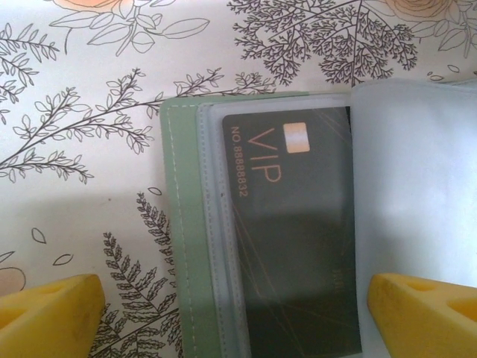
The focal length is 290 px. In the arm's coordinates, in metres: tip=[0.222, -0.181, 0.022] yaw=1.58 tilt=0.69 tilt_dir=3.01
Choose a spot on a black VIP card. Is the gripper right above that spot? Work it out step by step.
Black VIP card: at (291, 164)
Where the gripper would land: (246, 285)
Offset right in the image ≈ 0.016 m
Offset up in the image ≈ 0.040 m
Image right, in the arm's axes = (cos(yaw), sin(yaw)) = (cos(1.58), sin(1.58)) = (-0.009, 1.000)
Image up, in the arm's axes = (-sin(yaw), cos(yaw)) = (-1.000, -0.009)
Move = offset right × image right + offset up × image up = 0.016 × (-0.009, 1.000) + 0.040 × (-1.000, -0.009) = (-0.040, 0.016) m
New position = tip + move = (0.222, -0.181) + (-0.040, 0.016) = (0.182, -0.165) m
Length of the move = √((-0.040)² + 0.016²) = 0.043 m
Lined up (within 0.02 m)? 0.043 ≥ 0.02, so no
